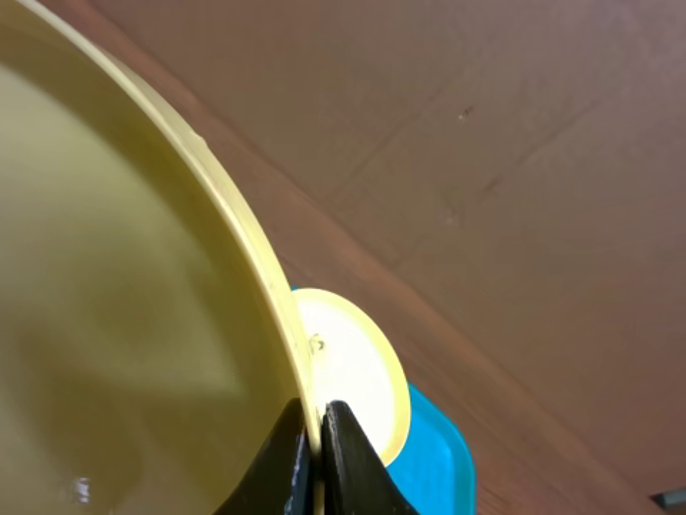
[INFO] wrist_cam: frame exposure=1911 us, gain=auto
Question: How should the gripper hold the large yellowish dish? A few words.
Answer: Pinch the rim firmly, keep steady

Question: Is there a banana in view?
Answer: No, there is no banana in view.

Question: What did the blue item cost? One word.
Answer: Unknown

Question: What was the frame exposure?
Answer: The frame exposure was 1911 us.

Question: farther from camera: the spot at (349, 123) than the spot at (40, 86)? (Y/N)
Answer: Y

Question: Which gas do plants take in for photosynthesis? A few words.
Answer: Carbon dioxide

